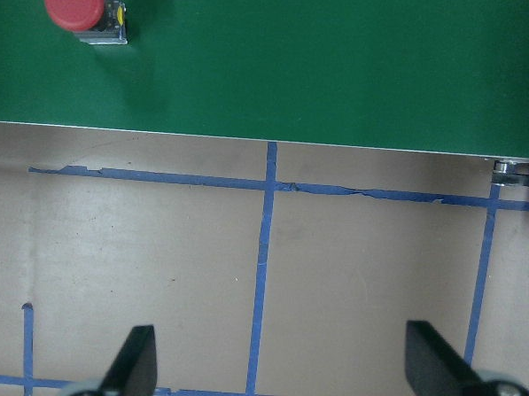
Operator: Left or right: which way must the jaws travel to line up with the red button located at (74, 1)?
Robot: left
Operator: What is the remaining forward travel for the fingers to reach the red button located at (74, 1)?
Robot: 0.148 m
